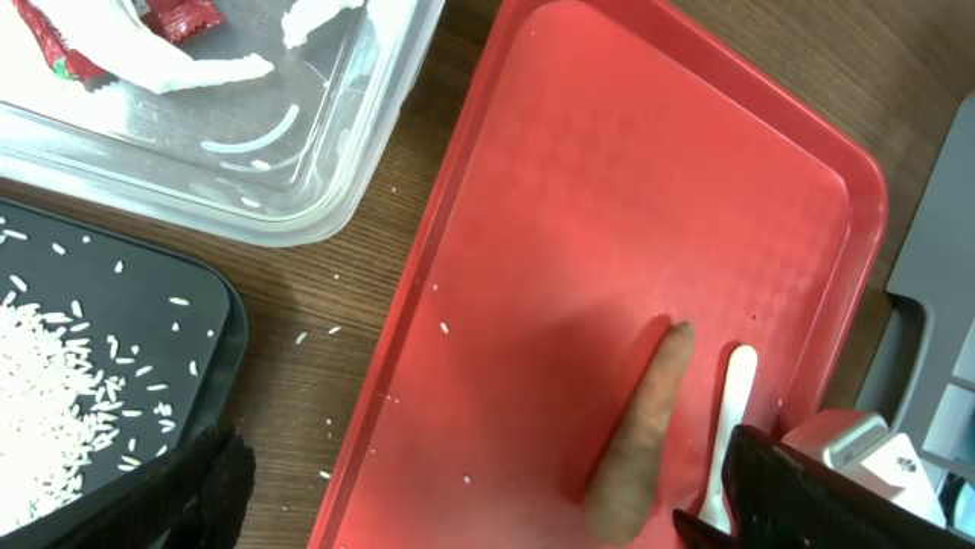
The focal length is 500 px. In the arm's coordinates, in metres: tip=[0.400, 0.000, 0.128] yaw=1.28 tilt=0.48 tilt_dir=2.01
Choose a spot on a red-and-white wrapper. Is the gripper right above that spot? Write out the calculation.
Red-and-white wrapper: pixel (84, 60)
Spot straight below the gripper: (372, 309)
Gap right in the picture ≈ -0.094 m
Gap up in the picture ≈ 0.093 m
Picture right, in the arm's axes = (cos(yaw), sin(yaw)) = (cos(1.28), sin(1.28)) = (0.287, 0.958)
Picture up, in the arm's axes = (-sin(yaw), cos(yaw)) = (-0.958, 0.287)
Move = gap right × picture right + gap up × picture up = -0.094 × (0.287, 0.958) + 0.093 × (-0.958, 0.287) = (-0.116, -0.063) m
New position = tip + move = (0.400, 0.000) + (-0.116, -0.063) = (0.284, -0.063) m
Length of the move = √((-0.116)² + (-0.063)²) = 0.132 m
Lined up (within 0.02 m)? 0.132 ≥ 0.02, so no
